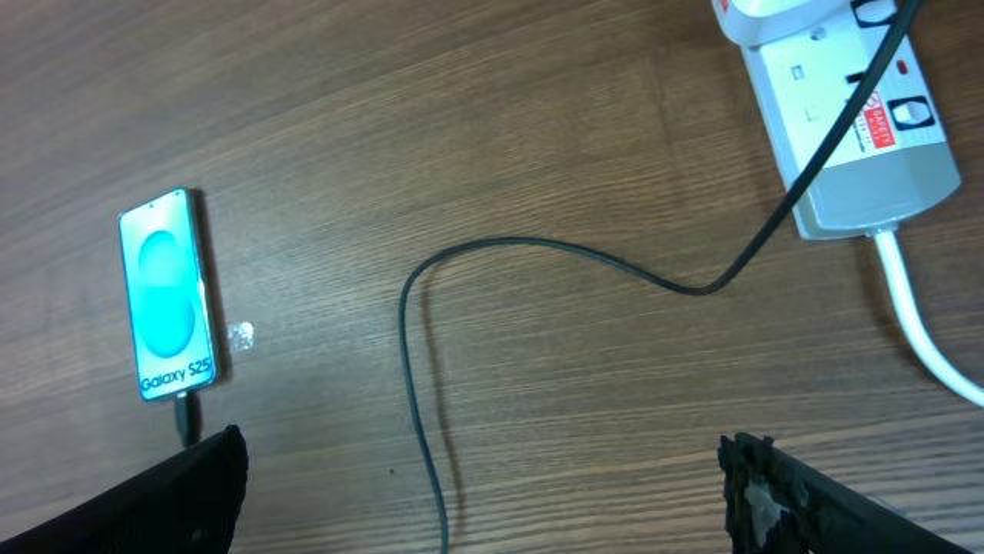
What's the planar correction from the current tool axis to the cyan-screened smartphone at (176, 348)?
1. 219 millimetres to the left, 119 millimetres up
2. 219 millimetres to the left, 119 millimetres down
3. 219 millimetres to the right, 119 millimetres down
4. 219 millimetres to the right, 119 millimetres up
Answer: 2
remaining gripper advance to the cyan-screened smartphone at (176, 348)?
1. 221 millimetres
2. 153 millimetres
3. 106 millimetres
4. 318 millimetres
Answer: 1
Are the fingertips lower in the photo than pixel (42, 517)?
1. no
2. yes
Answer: 1
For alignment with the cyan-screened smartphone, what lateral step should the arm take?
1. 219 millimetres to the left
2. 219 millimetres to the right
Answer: 1
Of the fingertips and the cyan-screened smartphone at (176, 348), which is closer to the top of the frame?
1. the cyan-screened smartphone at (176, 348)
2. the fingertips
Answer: 1
